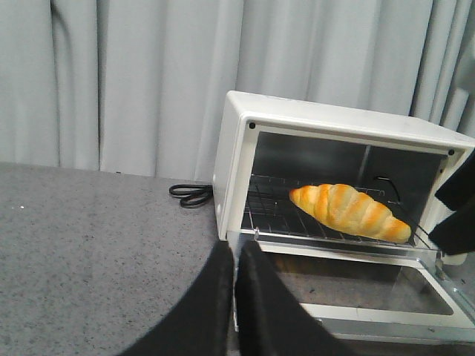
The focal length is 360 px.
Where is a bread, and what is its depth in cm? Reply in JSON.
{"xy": [342, 208], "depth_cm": 45.3}
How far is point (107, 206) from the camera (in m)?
0.586
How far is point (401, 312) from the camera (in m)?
0.397
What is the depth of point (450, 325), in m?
0.391
